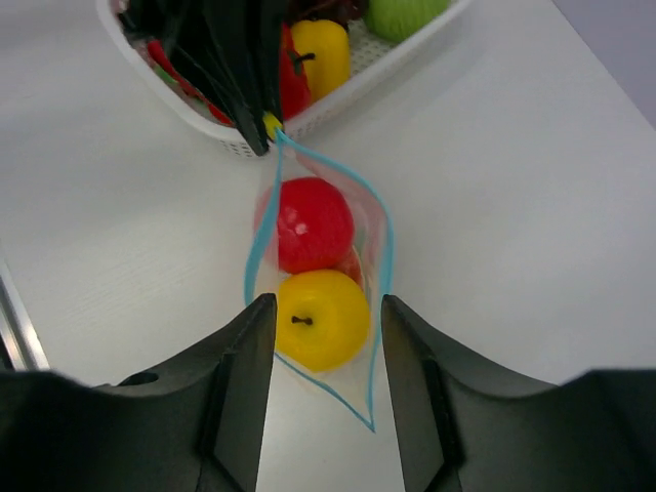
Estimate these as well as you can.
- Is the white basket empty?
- No, it holds several items.
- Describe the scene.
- A mesh bag with light blue edging lies open on a white surface, with red and yellow fruit-like items inside it. A dark gripper holds the bag's far edge, and another pair of dark gripper fingers is in the foreground. Behind them is a white basket of colorful produce-like items.
- What is the depth value of the white basket near (343, 87)? Tell me briefly.
- Estimated at 353 mm.
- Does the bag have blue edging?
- Yes, light blue.
- Any idea how far the spot at (88, 135) is from the white basket near (343, 87)? Tell me briefly.
- 268 mm or so.
